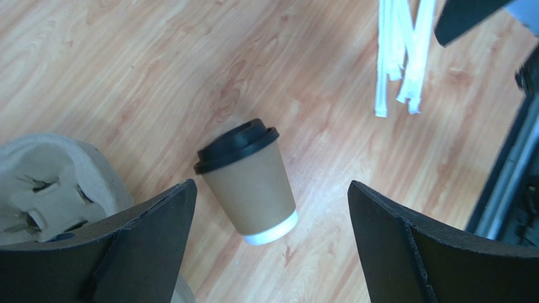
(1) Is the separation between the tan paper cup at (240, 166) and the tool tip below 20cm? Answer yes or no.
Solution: yes
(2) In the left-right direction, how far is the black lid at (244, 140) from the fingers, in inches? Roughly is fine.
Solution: 1in left
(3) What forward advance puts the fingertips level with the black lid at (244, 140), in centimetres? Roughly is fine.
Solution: 8cm
